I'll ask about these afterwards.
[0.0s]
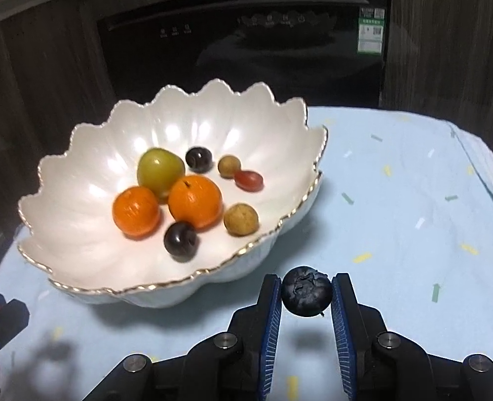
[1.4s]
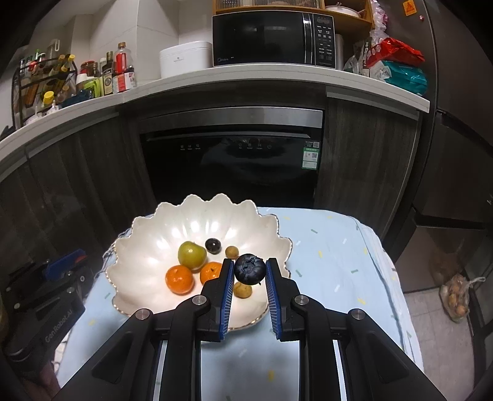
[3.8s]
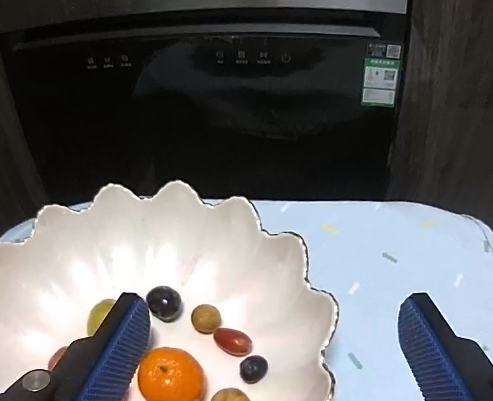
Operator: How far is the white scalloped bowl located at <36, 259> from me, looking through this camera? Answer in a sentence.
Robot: Looking through the camera, the white scalloped bowl located at <36, 259> is about 31.9 cm away.
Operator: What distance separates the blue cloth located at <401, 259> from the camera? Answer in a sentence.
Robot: As far as I can tell, the blue cloth located at <401, 259> is 35.3 cm from the camera.
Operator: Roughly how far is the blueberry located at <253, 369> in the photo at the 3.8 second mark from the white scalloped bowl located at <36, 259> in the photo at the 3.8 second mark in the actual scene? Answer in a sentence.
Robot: Taking depth into account, the blueberry located at <253, 369> in the photo at the 3.8 second mark and the white scalloped bowl located at <36, 259> in the photo at the 3.8 second mark are 20.5 cm apart.
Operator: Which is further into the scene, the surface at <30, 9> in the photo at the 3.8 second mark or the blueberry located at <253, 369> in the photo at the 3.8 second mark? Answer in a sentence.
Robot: Looking at the surface at <30, 9> in the photo at the 3.8 second mark and the blueberry located at <253, 369> in the photo at the 3.8 second mark, the one further back is the surface at <30, 9> in the photo at the 3.8 second mark.
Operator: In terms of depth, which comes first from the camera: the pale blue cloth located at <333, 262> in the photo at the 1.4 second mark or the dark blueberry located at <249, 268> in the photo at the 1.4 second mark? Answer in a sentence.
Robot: Of the pale blue cloth located at <333, 262> in the photo at the 1.4 second mark and the dark blueberry located at <249, 268> in the photo at the 1.4 second mark, the lower depth value goes to the dark blueberry.
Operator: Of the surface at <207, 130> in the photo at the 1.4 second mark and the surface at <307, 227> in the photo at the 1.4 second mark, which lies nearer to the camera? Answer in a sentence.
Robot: Of the surface at <207, 130> in the photo at the 1.4 second mark and the surface at <307, 227> in the photo at the 1.4 second mark, the camera is closer to the surface at <307, 227> in the photo at the 1.4 second mark.
